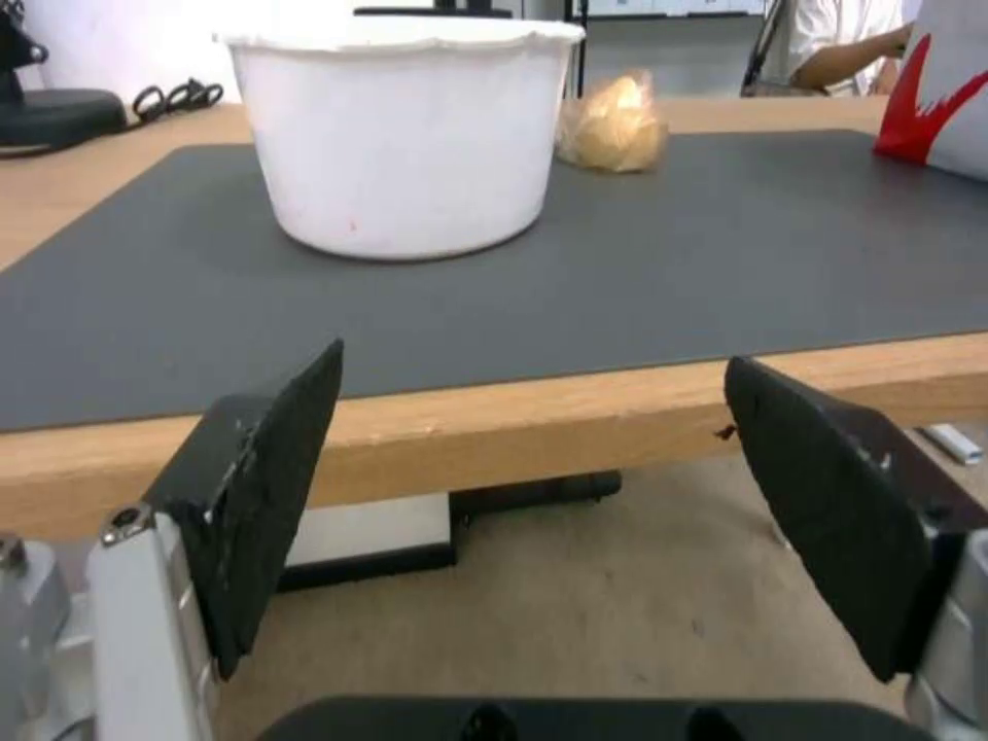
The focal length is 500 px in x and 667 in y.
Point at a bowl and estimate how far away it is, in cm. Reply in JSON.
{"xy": [401, 135], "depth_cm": 26.4}
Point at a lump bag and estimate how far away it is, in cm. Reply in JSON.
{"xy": [613, 127], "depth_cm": 44.3}
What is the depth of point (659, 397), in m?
0.226
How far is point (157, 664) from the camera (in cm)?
6.1
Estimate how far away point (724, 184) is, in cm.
44.1
